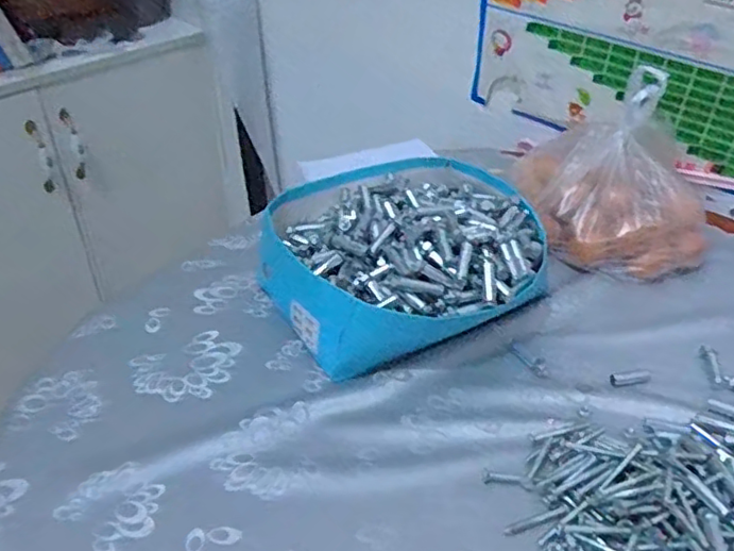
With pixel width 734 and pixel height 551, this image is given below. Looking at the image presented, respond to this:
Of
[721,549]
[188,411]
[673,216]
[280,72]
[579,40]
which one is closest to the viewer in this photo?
[721,549]

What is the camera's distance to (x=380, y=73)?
1.494 metres

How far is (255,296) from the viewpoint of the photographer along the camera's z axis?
0.744m

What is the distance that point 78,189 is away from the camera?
129.0 cm

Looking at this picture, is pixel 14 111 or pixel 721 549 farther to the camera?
pixel 14 111

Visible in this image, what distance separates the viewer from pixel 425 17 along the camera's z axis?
1447mm

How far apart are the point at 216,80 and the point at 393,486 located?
3.501 feet

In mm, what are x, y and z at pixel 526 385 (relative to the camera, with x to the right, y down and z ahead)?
(155, 107, 636)

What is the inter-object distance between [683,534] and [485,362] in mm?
238

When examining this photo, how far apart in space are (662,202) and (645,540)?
16.32 inches

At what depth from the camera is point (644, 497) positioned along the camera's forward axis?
505mm

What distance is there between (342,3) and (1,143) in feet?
2.349

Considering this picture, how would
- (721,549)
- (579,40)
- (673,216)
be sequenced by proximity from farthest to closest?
1. (579,40)
2. (673,216)
3. (721,549)

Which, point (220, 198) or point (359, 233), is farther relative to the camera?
point (220, 198)

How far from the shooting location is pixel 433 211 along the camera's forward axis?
68.6cm

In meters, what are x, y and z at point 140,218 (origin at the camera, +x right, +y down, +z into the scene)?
(-0.476, -0.120, 1.408)

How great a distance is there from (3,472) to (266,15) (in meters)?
1.056

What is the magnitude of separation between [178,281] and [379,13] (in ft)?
2.926

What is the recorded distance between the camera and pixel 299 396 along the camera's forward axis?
61.8cm

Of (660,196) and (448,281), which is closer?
(448,281)

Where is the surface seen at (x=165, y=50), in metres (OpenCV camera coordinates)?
(-0.392, -0.438, 1.298)

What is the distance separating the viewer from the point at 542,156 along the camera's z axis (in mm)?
878

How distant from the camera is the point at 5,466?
567 millimetres
